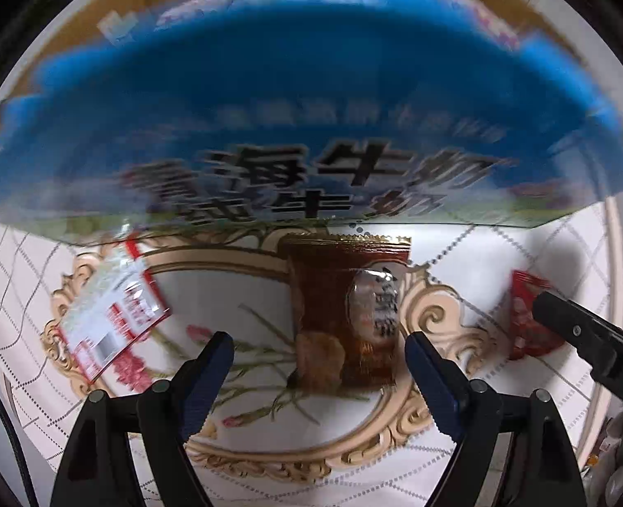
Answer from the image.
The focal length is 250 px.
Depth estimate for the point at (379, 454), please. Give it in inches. 5.5 in
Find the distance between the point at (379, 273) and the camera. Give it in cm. 13.9 cm
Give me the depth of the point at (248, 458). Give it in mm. 144 mm
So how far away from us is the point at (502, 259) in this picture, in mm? 142 mm
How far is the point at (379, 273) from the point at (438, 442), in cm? 14.7 cm
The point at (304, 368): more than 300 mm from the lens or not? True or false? false
